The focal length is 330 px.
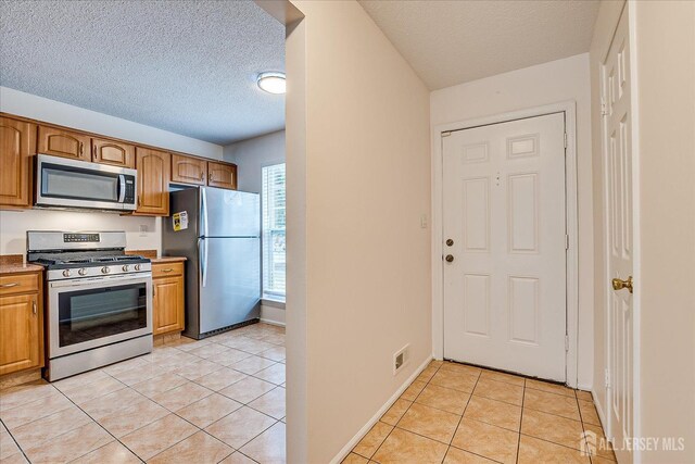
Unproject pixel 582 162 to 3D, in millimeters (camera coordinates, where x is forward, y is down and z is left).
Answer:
(2365, -504, -1704)

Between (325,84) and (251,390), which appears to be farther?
(251,390)

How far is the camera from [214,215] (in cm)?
376

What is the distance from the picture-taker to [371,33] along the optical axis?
6.60 feet

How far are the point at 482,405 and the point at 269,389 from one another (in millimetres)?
1510

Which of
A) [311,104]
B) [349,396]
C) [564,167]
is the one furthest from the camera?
[564,167]

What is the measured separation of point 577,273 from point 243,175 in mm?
4011

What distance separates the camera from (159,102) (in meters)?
3.22

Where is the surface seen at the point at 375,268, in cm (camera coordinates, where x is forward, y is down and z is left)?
(201, 23, -17)

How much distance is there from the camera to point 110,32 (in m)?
2.13

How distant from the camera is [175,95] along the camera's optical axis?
306cm

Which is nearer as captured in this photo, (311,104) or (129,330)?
(311,104)

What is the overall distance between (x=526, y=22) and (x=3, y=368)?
4374mm

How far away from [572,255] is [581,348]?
0.67m

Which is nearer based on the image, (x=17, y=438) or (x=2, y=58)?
(x=17, y=438)

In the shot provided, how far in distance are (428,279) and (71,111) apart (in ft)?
12.7

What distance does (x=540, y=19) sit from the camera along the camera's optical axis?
78.7 inches

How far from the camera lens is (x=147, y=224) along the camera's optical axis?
3900 millimetres

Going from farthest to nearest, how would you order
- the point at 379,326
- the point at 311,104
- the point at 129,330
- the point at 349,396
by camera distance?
1. the point at 129,330
2. the point at 379,326
3. the point at 349,396
4. the point at 311,104

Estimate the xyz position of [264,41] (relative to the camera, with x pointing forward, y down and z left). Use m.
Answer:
(2.31, -1.35, 0.59)

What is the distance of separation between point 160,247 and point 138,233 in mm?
304

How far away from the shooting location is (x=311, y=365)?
1461 millimetres

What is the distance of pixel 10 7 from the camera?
1881 mm
